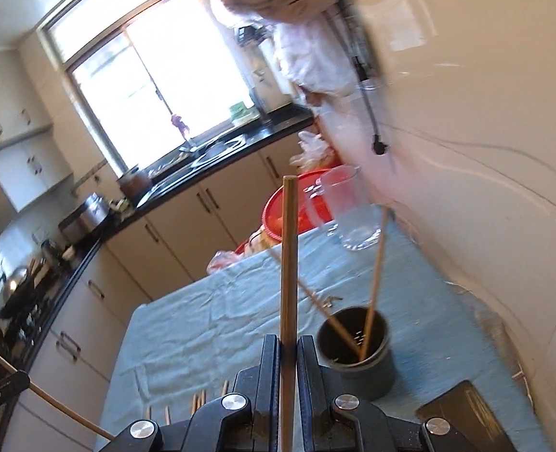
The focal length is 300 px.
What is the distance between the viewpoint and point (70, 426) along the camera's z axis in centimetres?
75.6

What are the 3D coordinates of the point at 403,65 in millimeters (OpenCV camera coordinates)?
(216, -292, 438)

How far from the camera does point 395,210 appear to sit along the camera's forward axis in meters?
0.898

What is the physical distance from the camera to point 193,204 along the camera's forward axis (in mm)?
1603

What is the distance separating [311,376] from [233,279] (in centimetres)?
58.7

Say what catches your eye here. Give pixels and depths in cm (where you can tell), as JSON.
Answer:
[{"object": "black phone", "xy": [474, 425], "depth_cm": 20.8}, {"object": "cup", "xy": [359, 358]}]

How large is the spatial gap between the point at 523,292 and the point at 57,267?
7.368 ft

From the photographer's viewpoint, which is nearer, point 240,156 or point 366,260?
point 366,260

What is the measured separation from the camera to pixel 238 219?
1676 mm

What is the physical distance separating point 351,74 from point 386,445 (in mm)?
720

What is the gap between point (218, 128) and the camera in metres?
2.021

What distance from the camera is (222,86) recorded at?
6.232 ft

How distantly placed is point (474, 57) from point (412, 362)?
39.8 centimetres

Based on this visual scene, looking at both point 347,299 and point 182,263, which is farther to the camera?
point 182,263

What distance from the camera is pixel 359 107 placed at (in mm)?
769

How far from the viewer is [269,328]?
48.8 centimetres

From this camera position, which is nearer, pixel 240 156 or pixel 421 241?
pixel 421 241

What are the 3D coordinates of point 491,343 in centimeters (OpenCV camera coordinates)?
(27.6, 14.0, 28.5)
